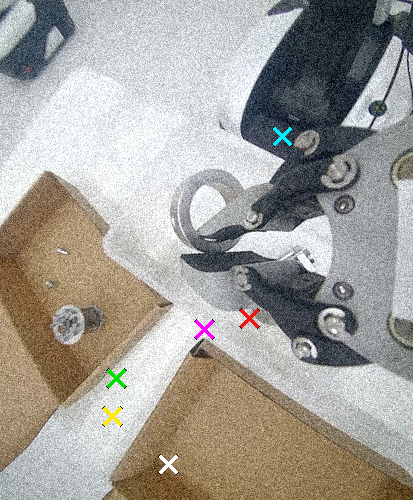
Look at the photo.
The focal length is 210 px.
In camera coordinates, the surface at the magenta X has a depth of 31.1 centimetres.
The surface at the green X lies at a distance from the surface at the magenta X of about 17.5 centimetres.
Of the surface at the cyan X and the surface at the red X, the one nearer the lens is the surface at the red X.
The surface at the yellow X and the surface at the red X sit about 28.1 centimetres from each other.
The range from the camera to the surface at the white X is 28.7 centimetres.
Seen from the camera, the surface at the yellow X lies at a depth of 31.8 centimetres.
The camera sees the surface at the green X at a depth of 32.5 centimetres.
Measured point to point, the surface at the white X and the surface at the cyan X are 88.4 centimetres apart.
